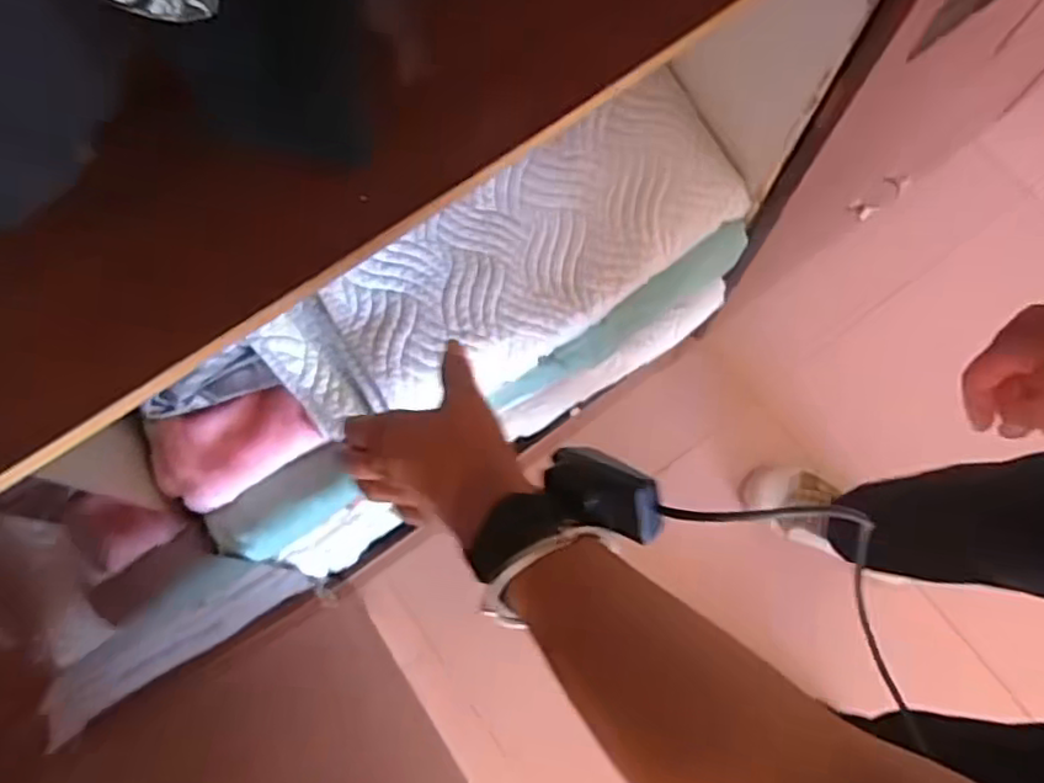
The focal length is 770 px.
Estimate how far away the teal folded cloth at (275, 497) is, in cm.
64.3
